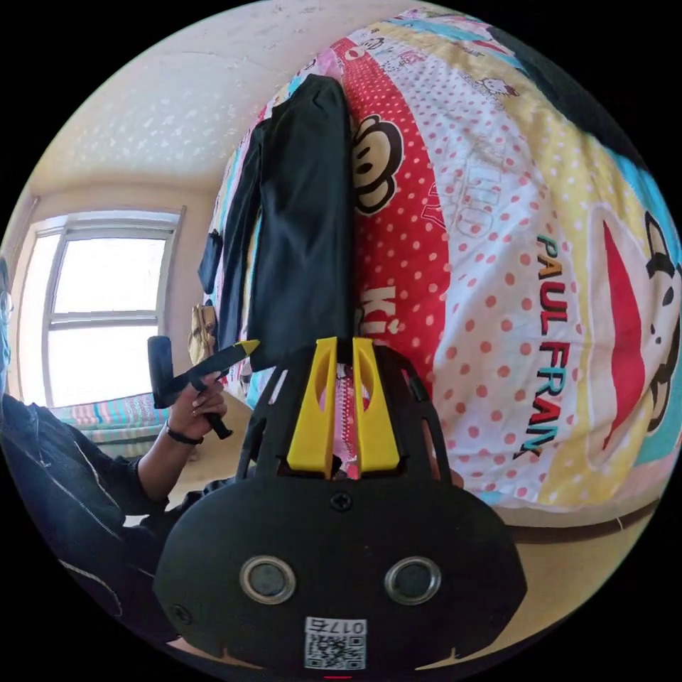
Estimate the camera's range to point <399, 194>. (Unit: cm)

14.8 cm

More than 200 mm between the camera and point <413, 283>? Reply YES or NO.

NO

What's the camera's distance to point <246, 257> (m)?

0.412 m

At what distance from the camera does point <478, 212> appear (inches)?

4.0 in

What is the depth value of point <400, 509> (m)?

0.041 m

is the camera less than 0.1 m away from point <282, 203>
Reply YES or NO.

NO

